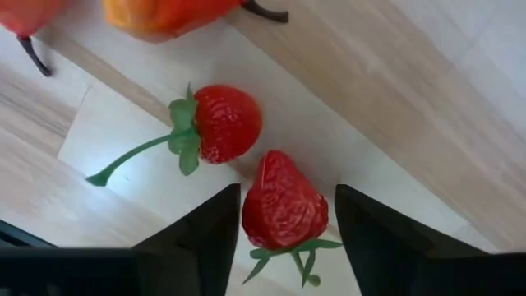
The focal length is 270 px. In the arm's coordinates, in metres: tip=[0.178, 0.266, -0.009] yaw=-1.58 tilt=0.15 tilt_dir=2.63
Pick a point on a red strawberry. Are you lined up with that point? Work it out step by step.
Red strawberry: at (283, 201)
Where the gripper would land: (289, 195)
Offset right in the picture ≈ -0.002 m
Offset up in the picture ≈ 0.011 m (as if seen from straight overhead; perspective puts the point's pixel below the landing spot)
Picture right, in the arm's axes = (cos(yaw), sin(yaw)) = (cos(-1.58), sin(-1.58)) = (-0.009, -1.000)
Picture up, in the arm's axes = (-sin(yaw), cos(yaw)) = (1.000, -0.009)
Move = offset right × picture right + offset up × picture up = -0.002 × (-0.009, -1.000) + 0.011 × (1.000, -0.009) = (0.011, 0.002) m
New position = tip + move = (0.178, 0.266) + (0.011, 0.002) = (0.189, 0.268) m
Distance to move = √(0.011² + 0.002²) = 0.011 m
Lined up (within 0.02 m)? 0.011 < 0.02, so yes
